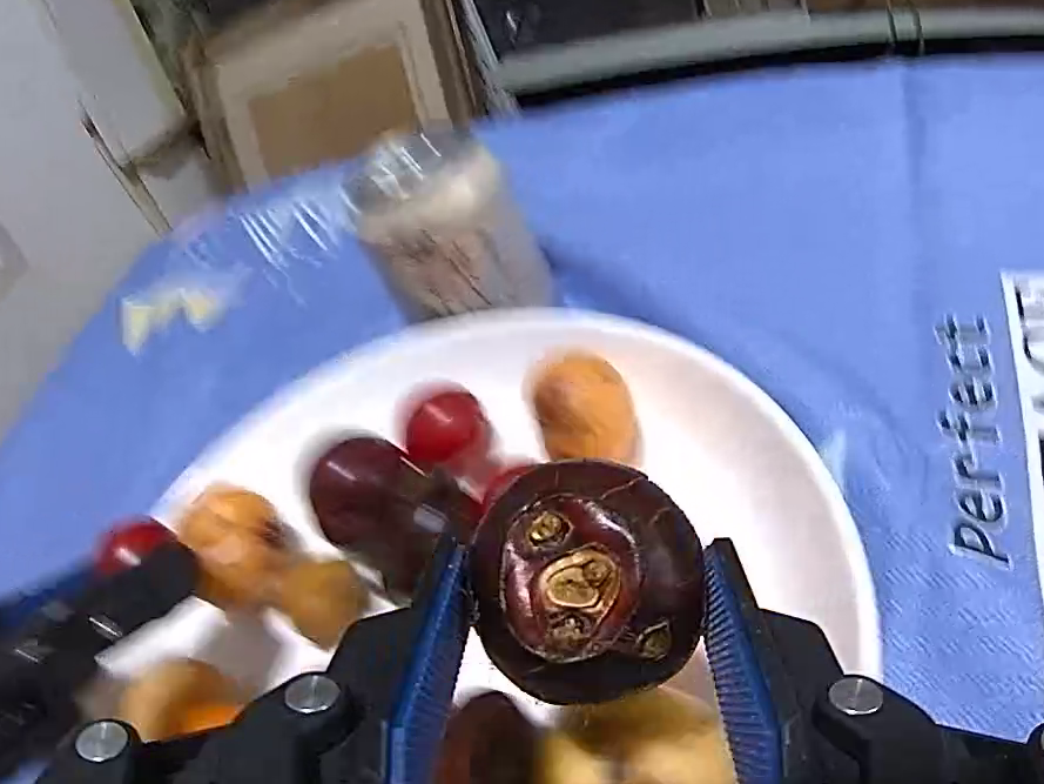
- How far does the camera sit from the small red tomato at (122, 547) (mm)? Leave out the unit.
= 174
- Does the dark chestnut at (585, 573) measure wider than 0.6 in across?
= Yes.
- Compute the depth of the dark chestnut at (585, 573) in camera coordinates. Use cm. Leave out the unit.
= 10.8
